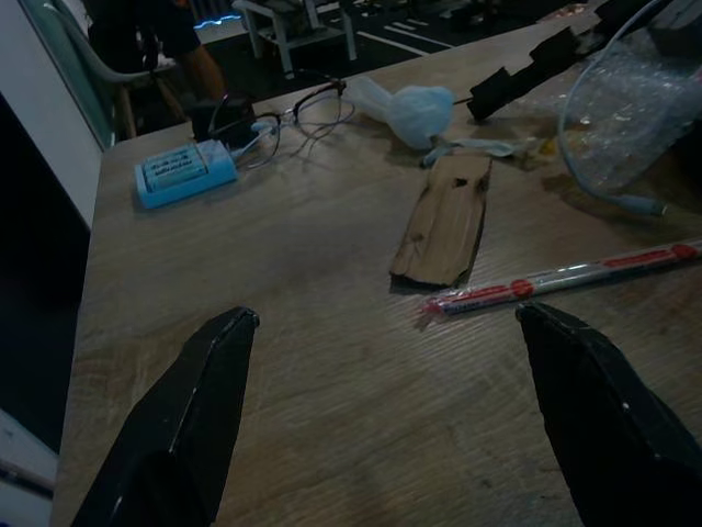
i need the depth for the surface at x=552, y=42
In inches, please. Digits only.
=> 15.1
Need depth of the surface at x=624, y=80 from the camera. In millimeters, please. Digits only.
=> 328
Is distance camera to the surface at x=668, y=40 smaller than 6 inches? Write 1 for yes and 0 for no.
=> 0
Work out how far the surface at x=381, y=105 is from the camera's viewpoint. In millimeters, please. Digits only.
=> 425
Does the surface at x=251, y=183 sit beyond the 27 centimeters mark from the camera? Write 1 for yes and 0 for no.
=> 1
